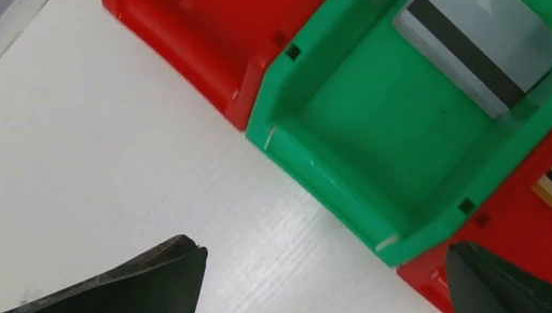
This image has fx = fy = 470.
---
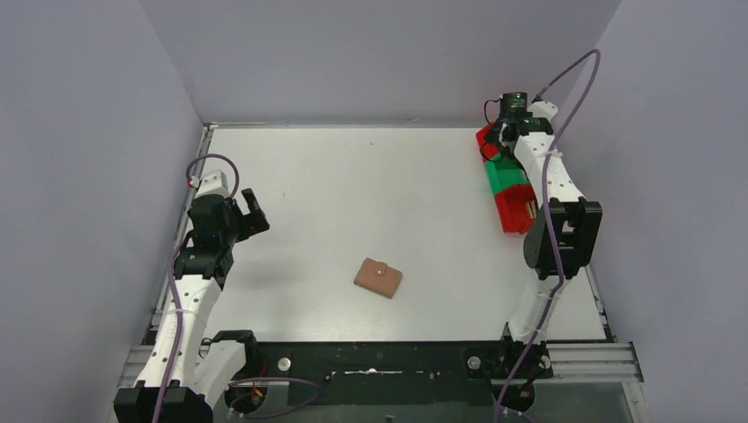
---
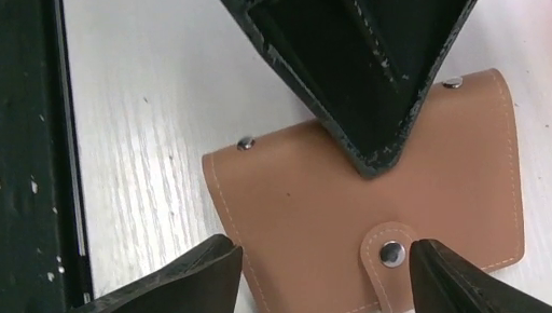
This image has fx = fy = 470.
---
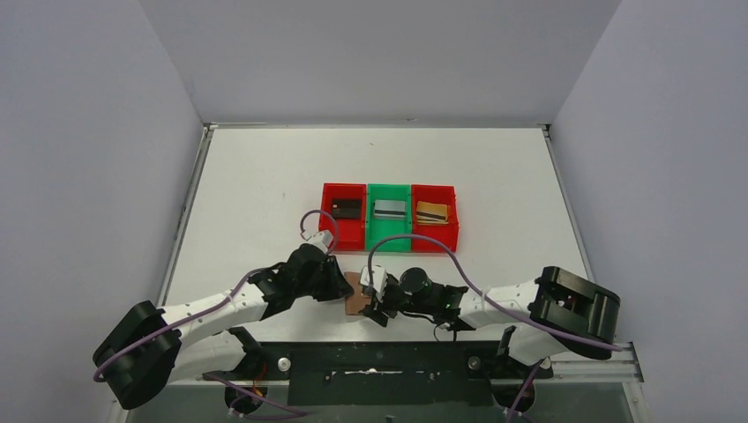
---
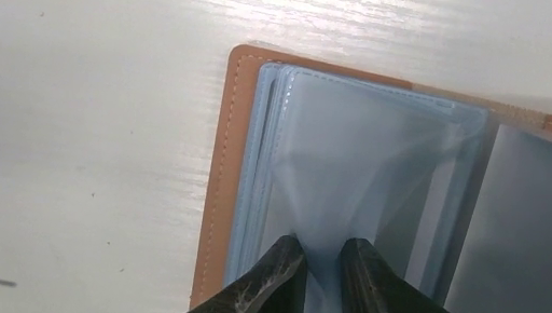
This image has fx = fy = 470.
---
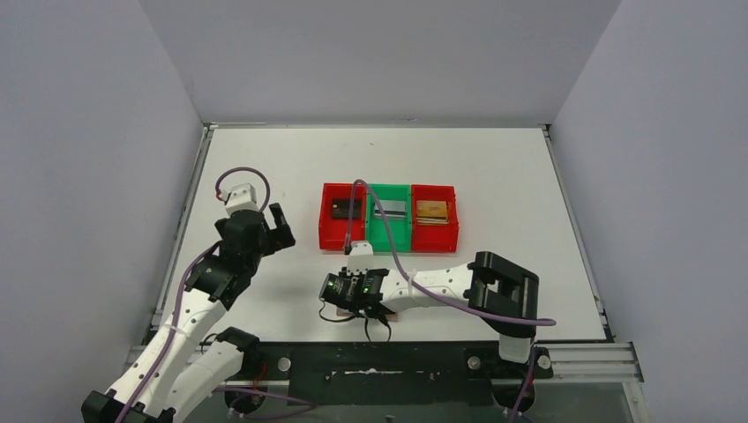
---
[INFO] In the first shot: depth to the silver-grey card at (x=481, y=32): 0.268 metres.
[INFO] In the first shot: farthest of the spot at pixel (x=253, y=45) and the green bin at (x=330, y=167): The spot at pixel (x=253, y=45).
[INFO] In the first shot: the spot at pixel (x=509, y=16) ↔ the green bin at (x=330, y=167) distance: 0.138 metres.
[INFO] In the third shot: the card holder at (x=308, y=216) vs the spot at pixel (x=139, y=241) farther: The spot at pixel (x=139, y=241).
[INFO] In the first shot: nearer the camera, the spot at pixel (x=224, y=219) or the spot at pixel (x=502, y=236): The spot at pixel (x=502, y=236).
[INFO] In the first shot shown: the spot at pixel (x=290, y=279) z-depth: 0.313 metres.
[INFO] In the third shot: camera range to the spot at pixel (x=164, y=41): 0.223 metres.
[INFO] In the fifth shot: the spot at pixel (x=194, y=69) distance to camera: 0.163 metres.
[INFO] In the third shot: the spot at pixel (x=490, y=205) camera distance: 0.160 metres.
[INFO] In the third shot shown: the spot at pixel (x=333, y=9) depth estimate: 0.114 metres.
